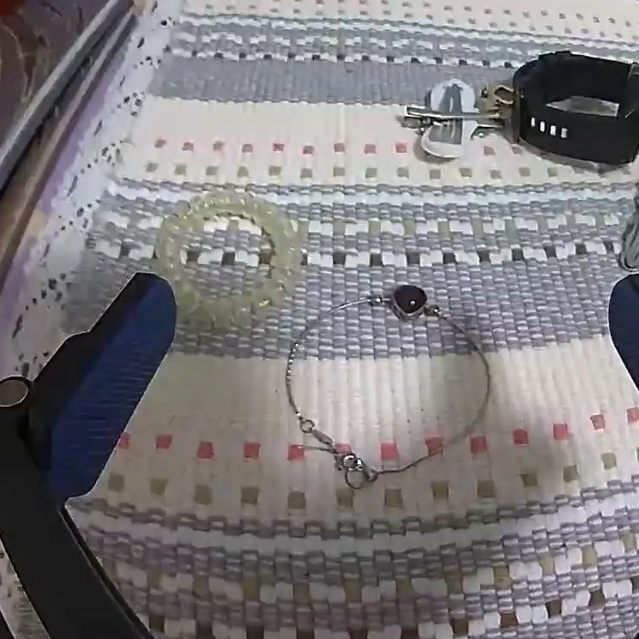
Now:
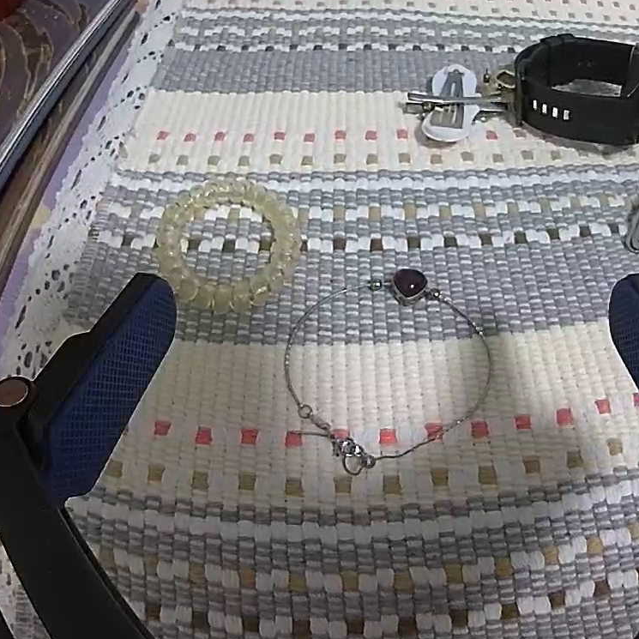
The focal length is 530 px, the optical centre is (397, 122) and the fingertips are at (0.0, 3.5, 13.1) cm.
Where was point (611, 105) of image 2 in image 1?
[608, 124]
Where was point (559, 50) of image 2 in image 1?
[557, 67]
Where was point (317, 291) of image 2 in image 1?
[318, 305]
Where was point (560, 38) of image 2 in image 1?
[558, 55]
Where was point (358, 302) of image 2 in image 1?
[359, 317]
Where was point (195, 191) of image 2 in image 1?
[194, 202]
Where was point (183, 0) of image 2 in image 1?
[180, 5]
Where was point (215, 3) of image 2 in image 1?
[213, 9]
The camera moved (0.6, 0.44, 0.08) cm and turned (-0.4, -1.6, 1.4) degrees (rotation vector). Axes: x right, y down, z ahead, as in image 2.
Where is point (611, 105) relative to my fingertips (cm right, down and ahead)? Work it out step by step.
Same point in image 1: (608, 124)
Lens distortion: small
Without the rotation = (608, 124) rotated by (0.4, 1.6, -1.4) degrees = (625, 115)
Shift in x = 625 − 611 = 14 px
Pixels from centre = 625 − 397 = 228 px
Depth = (focal length × move right − pixels from centre × move ahead) ÷ shift = (530 × 0.6 − 228 × 0.08) ÷ 14 = (318 − 18.24) ÷ 14 = 299.76 ÷ 14 = 21.4 cm
Right of the camera ≈ 9.2 cm
Down from the camera ≈ -0.7 cm
Offset = (right, down, depth) − fingertips = (9.2, -0.7, 21.4) − (0.0, 3.5, 13.1) = (9.2, -4.2, 8.3) cm
Between the fingers? no
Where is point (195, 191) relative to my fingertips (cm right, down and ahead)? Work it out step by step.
Same point in image 1: (194, 202)
Lens distortion: significant, but it mostly cancels in the depth
Without the rotation = (194, 202) rotated by (0.4, 1.6, -1.4) degrees = (213, 202)
Shift in x = 213 − 195 = 18 px
Pixels from centre = 213 − 397 = -184 px
Depth = (focal length × move right − pixels from centre × move ahead) ÷ shift = (530 × 0.6 − (-184) × 0.08) ÷ 18 = (318 − (-14.72)) ÷ 18 = 332.72 ÷ 18 = 18.5 cm
Right of the camera ≈ -7.5 cm
Down from the camera ≈ 2.6 cm
Offset = (right, down, depth) − fingertips = (-7.5, 2.6, 18.5) − (0.0, 3.5, 13.1) = (-7.5, -0.9, 5.4) cm
Between the fingers? no
